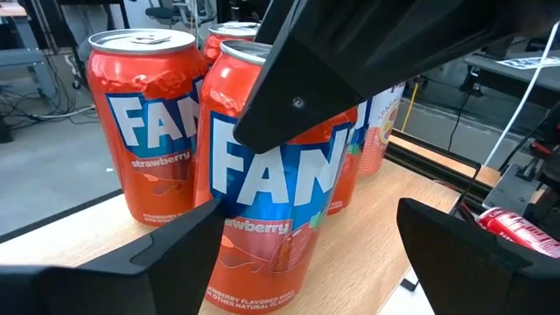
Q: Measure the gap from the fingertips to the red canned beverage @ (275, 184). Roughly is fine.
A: 18 mm
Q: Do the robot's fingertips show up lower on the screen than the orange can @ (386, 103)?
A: yes
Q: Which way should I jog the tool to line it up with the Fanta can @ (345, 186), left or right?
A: right
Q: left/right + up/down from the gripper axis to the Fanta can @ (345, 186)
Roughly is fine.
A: right: 34 mm / down: 32 mm
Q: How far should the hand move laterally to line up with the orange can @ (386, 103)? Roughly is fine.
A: right: 69 mm
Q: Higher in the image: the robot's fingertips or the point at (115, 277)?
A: the robot's fingertips
